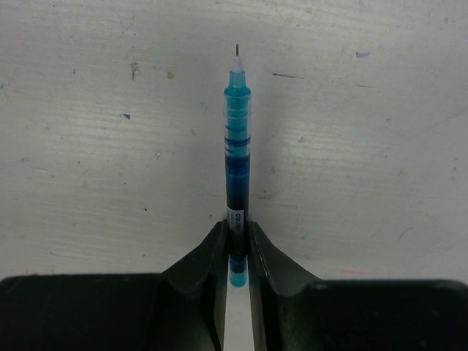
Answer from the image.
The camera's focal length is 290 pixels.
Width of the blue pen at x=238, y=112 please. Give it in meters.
It's about 0.011 m across.
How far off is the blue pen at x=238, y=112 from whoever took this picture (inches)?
Maybe 4.3 in.
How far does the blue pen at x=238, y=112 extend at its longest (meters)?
It measures roughly 0.118 m.
